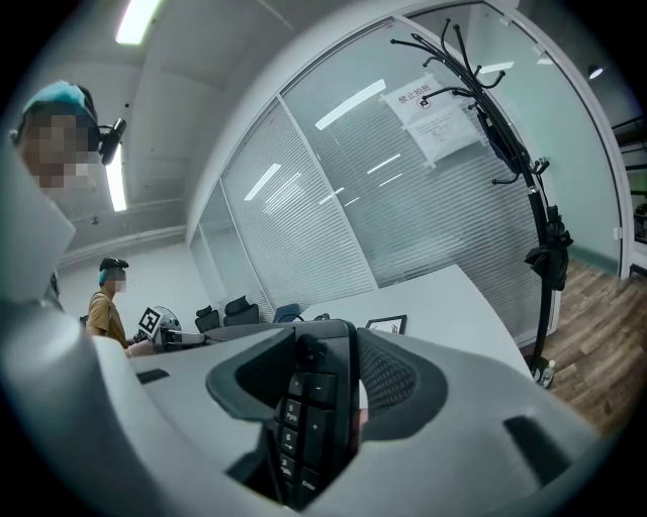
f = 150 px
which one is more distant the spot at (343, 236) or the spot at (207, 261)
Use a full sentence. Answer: Between the spot at (343, 236) and the spot at (207, 261), the object deeper in the scene is the spot at (207, 261).
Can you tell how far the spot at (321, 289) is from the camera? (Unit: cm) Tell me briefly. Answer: The spot at (321, 289) sits 108 cm from the camera.
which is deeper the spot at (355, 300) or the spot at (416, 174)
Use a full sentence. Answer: For the spot at (355, 300) versus the spot at (416, 174), the deeper object is the spot at (355, 300).
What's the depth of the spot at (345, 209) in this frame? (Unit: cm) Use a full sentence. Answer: The image puts the spot at (345, 209) at a depth of 87 cm.
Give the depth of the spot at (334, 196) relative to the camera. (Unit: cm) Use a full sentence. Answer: Looking through the camera, the spot at (334, 196) is about 86 cm away.
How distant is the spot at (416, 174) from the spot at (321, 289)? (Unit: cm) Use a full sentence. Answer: From the spot at (321, 289) to the spot at (416, 174) it is 92 cm.
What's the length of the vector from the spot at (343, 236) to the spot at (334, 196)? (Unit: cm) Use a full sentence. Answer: A straight line from the spot at (343, 236) to the spot at (334, 196) would be 25 cm long.
